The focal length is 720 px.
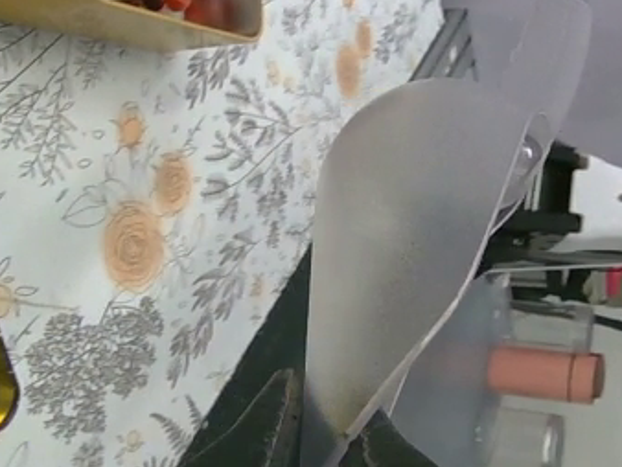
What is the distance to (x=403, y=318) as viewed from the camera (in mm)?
125

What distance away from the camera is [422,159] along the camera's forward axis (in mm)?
146

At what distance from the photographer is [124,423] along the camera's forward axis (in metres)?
0.333

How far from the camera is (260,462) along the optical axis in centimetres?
9.3

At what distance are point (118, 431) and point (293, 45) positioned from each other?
265mm

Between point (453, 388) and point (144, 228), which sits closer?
point (144, 228)

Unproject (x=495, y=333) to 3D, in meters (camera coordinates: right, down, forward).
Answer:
(0.252, 0.137, 0.968)

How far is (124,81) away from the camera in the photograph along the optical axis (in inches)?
13.16

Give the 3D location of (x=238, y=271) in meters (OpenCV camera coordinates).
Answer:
(-0.041, 0.022, 0.416)

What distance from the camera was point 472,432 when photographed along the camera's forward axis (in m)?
0.882

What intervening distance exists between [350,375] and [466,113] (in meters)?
0.064

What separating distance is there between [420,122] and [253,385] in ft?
1.013

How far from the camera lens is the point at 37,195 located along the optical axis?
0.290 m

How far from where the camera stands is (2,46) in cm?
27.7

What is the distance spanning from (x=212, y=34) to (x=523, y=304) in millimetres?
855

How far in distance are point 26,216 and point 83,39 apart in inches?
3.18

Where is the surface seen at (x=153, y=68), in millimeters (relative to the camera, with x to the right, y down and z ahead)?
(-74, -77, 352)

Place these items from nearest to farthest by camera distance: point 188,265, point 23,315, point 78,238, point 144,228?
point 23,315 < point 78,238 < point 144,228 < point 188,265

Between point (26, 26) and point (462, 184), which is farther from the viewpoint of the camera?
point (26, 26)

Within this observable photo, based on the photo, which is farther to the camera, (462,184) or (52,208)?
(52,208)

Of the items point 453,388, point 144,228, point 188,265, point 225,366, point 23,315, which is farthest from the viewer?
point 453,388

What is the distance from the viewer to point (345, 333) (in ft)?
0.409

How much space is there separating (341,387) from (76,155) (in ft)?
0.732
